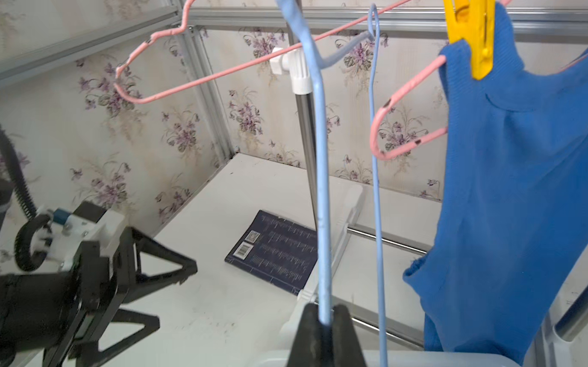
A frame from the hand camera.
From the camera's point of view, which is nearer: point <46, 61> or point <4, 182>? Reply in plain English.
I'd say point <4, 182>.
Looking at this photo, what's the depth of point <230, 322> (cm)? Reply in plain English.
Looks like 54.5 cm.
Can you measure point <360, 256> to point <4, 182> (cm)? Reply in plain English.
It comes to 51.2 cm.
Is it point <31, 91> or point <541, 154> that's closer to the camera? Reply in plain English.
Point <541, 154>.
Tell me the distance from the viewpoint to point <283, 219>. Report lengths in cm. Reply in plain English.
It's 67.3 cm away.
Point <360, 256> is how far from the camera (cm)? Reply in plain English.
About 58.5 cm from the camera.
